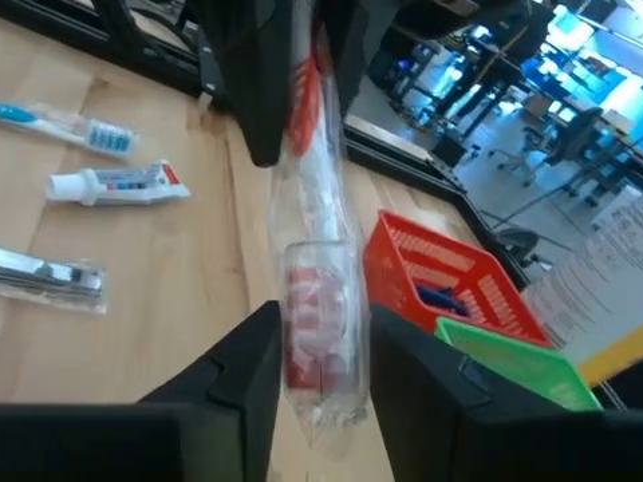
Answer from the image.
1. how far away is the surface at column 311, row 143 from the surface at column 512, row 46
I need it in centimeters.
around 463.0 cm
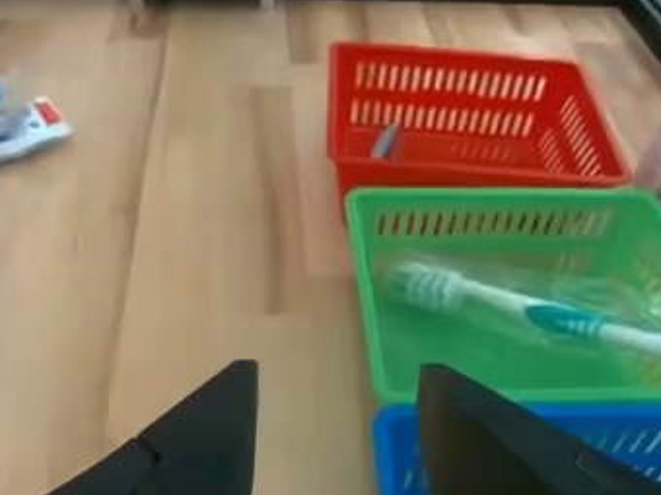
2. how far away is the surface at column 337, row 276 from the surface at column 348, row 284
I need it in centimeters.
around 0.8 cm
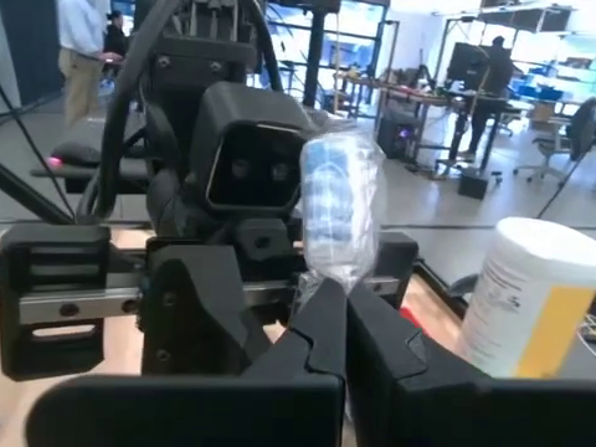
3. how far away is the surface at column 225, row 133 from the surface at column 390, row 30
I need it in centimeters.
around 542.1 cm
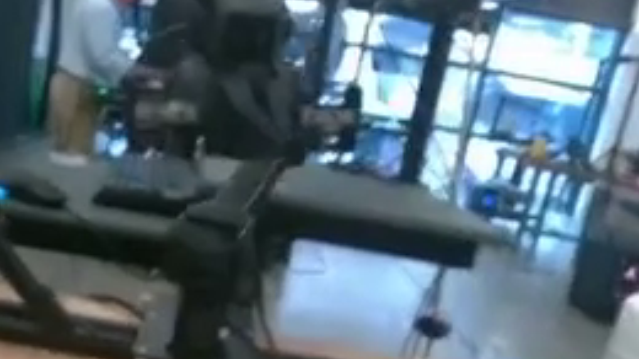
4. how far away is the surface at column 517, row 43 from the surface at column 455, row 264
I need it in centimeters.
around 431.2 cm
